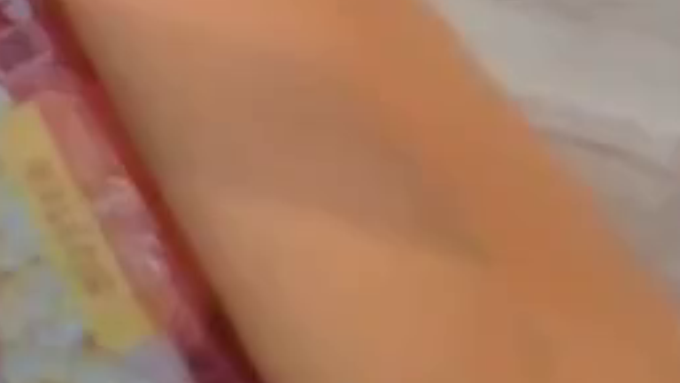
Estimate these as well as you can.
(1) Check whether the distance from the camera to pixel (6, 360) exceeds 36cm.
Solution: Nope.
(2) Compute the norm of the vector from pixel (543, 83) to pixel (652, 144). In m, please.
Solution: 0.031m.
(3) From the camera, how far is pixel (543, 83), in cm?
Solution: 22.1cm.
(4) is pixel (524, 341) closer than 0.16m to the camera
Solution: Nope.
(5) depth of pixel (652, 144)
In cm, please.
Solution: 21.9cm.
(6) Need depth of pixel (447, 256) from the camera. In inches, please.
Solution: 8.4in.
